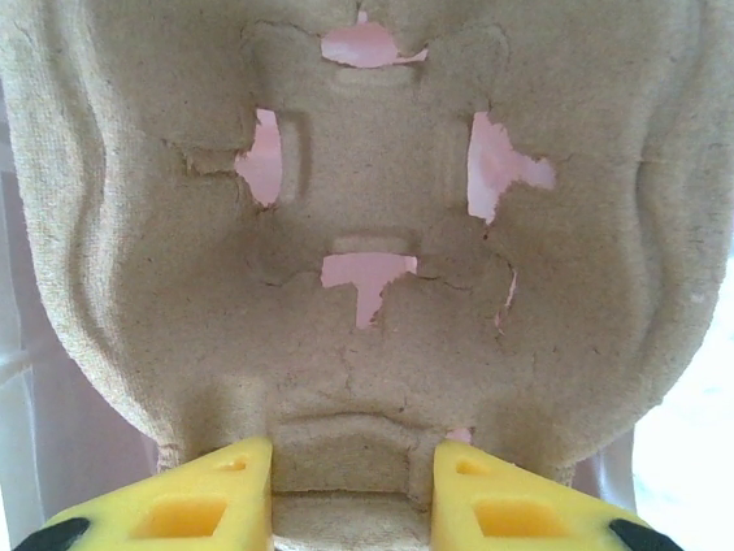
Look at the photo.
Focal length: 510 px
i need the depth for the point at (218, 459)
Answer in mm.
~80 mm.
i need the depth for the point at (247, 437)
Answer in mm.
~89 mm.
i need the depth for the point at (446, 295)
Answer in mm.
~98 mm.
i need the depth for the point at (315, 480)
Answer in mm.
~87 mm.
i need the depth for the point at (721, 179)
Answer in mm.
~72 mm.
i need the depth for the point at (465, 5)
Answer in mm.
~77 mm.
